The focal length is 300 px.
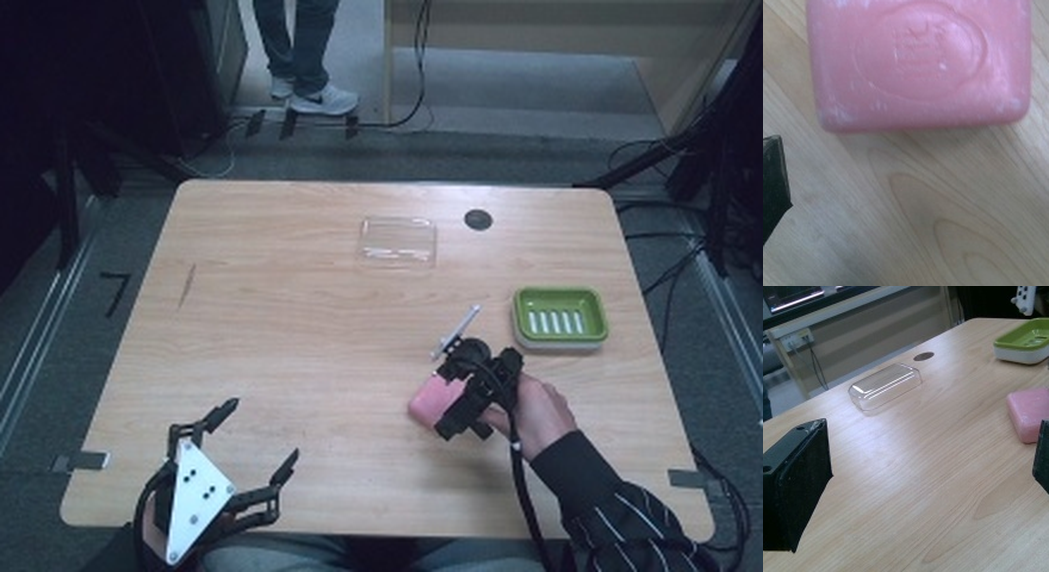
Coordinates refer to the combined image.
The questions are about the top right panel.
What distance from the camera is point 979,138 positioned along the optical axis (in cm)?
12.8

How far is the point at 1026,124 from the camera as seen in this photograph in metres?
0.12

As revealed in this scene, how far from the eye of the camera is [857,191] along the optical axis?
0.447ft

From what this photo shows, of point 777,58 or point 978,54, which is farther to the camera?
point 777,58

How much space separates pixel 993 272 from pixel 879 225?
0.06 metres

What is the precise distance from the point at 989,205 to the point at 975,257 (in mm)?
25

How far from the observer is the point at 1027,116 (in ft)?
0.41

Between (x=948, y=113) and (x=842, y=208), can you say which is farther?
(x=842, y=208)

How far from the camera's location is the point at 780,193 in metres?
0.09

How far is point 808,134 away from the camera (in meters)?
0.14

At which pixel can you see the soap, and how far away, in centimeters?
(918,50), 8.9 centimeters

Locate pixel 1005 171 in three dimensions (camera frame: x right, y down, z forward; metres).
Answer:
(0.044, 0.012, 0.129)

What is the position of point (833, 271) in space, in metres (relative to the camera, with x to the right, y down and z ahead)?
(-0.034, 0.060, 0.142)

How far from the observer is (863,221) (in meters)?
0.14

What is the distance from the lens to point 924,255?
0.14 meters

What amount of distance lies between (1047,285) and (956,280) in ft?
0.14

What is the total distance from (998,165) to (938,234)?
41mm
